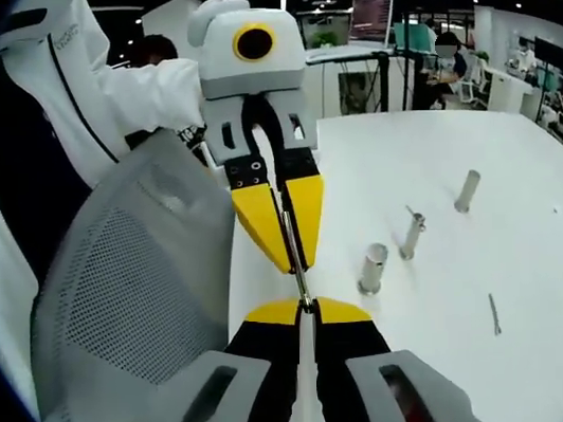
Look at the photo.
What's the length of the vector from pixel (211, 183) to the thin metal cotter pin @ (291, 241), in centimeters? 26.1 cm.
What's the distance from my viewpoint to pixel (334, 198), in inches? 12.7 in.
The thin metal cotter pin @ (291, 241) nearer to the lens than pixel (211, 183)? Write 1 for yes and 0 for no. 1
